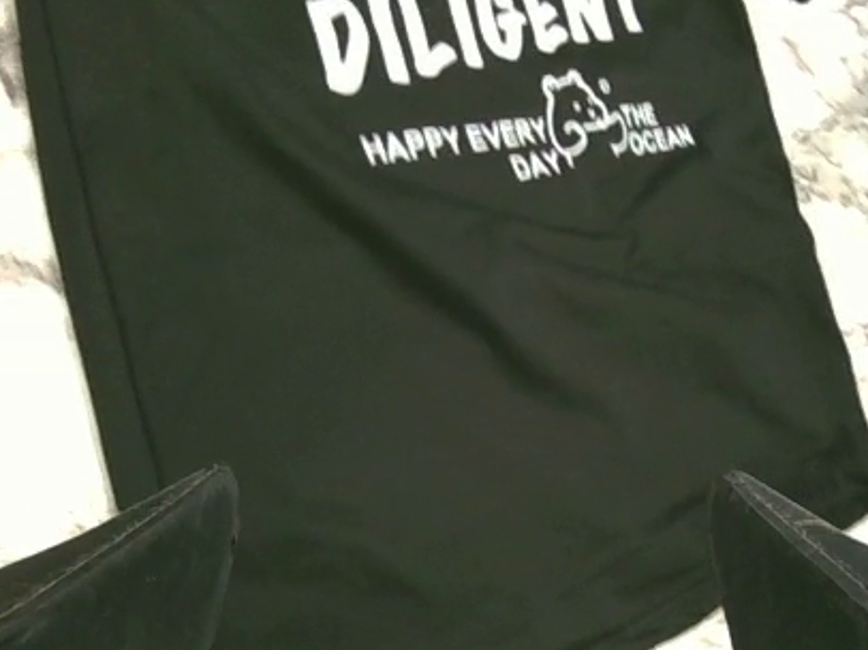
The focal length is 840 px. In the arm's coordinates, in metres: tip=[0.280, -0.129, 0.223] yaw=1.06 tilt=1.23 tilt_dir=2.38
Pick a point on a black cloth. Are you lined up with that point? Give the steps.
Black cloth: pixel (430, 234)
Where the gripper would land if lowered vertically: (179, 556)
Offset right in the picture ≈ 0.100 m
Offset up in the picture ≈ 0.156 m
Picture right, in the arm's axes = (cos(yaw), sin(yaw)) = (cos(1.06), sin(1.06)) = (0.489, 0.872)
Picture up, in the arm's axes = (-sin(yaw), cos(yaw)) = (-0.872, 0.489)
Move = offset right * picture right + offset up * picture up = 0.100 * (0.489, 0.872) + 0.156 * (-0.872, 0.489) = (-0.087, 0.163) m
Goal = tip + move = (0.280, -0.129) + (-0.087, 0.163) = (0.193, 0.034) m
Distance to move = sqrt((-0.087)^2 + 0.163^2) = 0.185 m
Lined up (within 0.02 m)? 0.185 >= 0.02, so no
